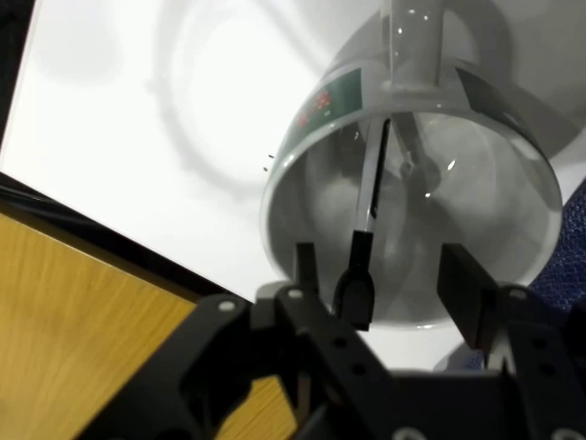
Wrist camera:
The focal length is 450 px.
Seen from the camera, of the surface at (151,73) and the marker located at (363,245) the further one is the surface at (151,73).
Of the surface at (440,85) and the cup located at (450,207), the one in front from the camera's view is the surface at (440,85).
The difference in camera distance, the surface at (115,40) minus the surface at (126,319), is -15.7 centimeters.
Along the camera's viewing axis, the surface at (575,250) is 26.2 centimeters out.
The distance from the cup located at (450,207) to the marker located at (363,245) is 7.8 centimeters.
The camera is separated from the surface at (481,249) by 22.6 centimeters.
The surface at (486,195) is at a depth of 22.9 centimeters.
